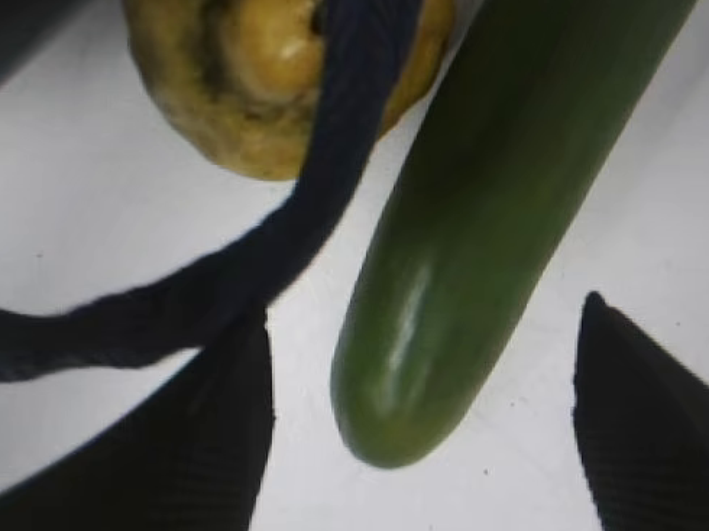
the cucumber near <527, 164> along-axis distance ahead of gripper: 46 mm
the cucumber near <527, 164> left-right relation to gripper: right
